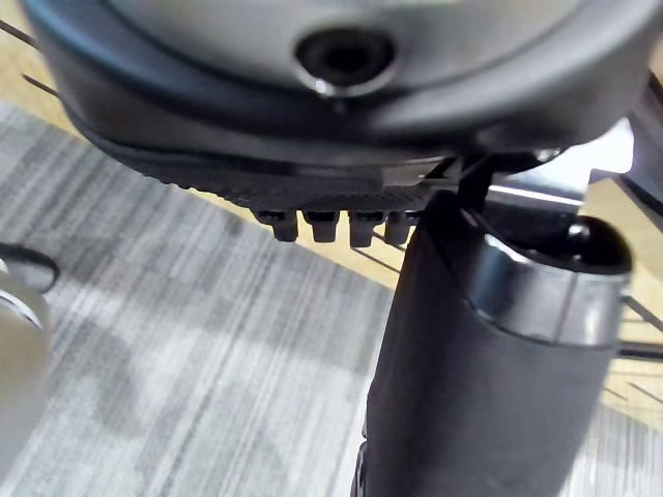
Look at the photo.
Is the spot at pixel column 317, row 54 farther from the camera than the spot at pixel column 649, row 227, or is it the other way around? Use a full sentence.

Of the spot at pixel column 317, row 54 and the spot at pixel column 649, row 227, the more remote from the camera is the spot at pixel column 649, row 227.

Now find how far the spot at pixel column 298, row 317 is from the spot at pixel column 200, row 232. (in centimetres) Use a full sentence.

The distance separating the spot at pixel column 200, row 232 and the spot at pixel column 298, row 317 is roughly 24.8 cm.

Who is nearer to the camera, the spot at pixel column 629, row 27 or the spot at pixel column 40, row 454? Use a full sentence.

The nearer to the camera, of the spot at pixel column 629, row 27 and the spot at pixel column 40, row 454, is the spot at pixel column 629, row 27.

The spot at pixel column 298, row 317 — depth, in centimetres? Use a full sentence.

Seen from the camera, the spot at pixel column 298, row 317 lies at a depth of 63.6 cm.

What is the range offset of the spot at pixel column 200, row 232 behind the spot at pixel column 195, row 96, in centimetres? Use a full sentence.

The spot at pixel column 200, row 232 is farther from the camera than the spot at pixel column 195, row 96 by 51.6 cm.

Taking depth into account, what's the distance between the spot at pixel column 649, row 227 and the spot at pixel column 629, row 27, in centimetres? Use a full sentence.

The direct distance between the spot at pixel column 649, row 227 and the spot at pixel column 629, row 27 works out to 25.9 cm.

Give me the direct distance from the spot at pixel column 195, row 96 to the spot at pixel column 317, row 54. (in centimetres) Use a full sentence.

Measured in 3D, the distance from the spot at pixel column 195, row 96 to the spot at pixel column 317, row 54 is 1.9 cm.

